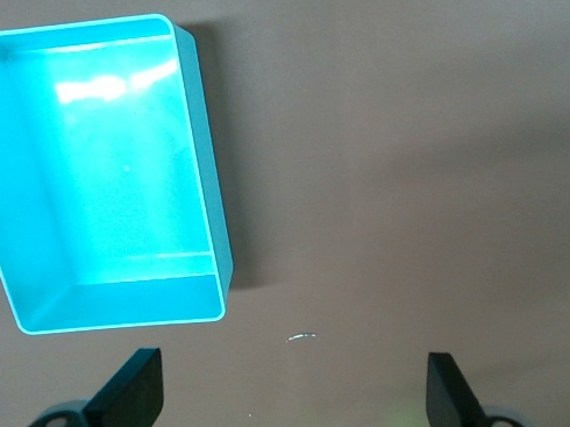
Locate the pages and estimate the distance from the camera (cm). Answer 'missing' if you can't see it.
missing

Is the turquoise bin at (212, 198) less than 36cm out from the lens? Answer 'missing' if you can't see it.
no

